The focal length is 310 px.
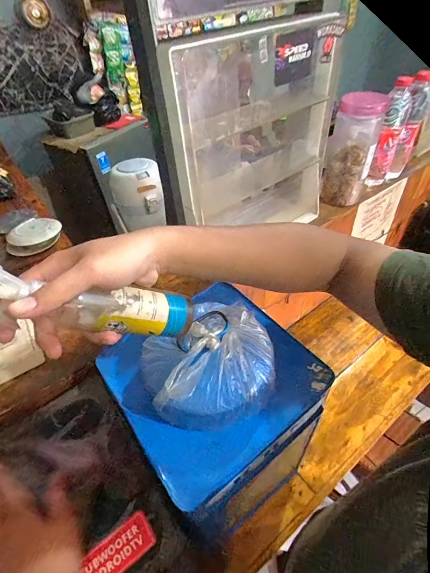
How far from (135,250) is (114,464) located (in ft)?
0.884

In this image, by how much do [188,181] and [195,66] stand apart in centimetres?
14.6

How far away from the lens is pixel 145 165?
0.758 metres

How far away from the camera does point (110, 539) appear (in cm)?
33.9

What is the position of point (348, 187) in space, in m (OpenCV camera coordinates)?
(0.297, -0.219, 0.690)

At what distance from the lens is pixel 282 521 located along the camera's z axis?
0.556m

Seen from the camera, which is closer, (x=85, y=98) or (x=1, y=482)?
(x=1, y=482)

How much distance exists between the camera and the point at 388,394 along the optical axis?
0.705m

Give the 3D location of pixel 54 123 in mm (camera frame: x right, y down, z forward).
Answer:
(-849, -861, 1644)

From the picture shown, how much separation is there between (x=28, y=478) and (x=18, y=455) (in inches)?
1.32

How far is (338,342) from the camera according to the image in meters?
0.815

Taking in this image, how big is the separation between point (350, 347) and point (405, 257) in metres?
0.523

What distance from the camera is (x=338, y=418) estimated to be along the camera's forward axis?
68.0cm

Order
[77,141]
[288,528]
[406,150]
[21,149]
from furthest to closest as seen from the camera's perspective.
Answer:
[21,149] → [77,141] → [406,150] → [288,528]

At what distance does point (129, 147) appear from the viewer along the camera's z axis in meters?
1.744

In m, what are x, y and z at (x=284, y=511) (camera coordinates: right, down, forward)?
(0.126, 0.406, 0.561)

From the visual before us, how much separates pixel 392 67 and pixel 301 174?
0.247 meters

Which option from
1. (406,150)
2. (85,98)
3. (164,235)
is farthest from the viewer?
(85,98)

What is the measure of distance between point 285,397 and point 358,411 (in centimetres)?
42.0

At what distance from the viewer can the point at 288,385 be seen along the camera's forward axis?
1.254 feet

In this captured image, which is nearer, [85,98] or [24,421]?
[24,421]

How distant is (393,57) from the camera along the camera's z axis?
1.744ft

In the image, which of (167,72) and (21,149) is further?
(21,149)
